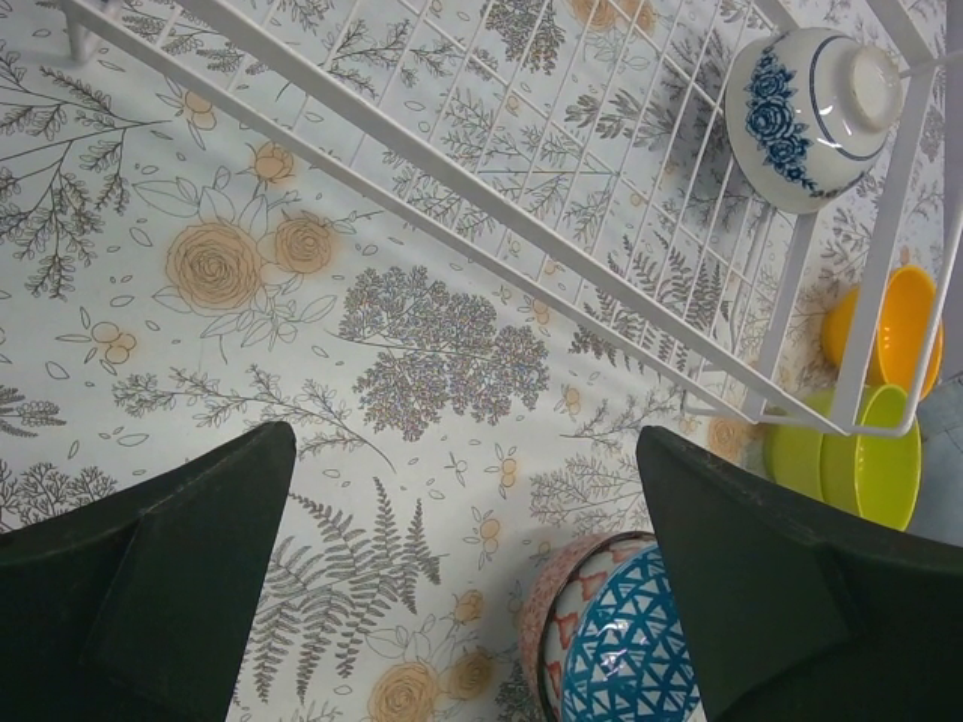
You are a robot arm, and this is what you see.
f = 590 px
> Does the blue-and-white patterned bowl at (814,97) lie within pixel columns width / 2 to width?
yes
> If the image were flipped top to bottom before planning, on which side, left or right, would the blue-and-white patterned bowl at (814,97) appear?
right
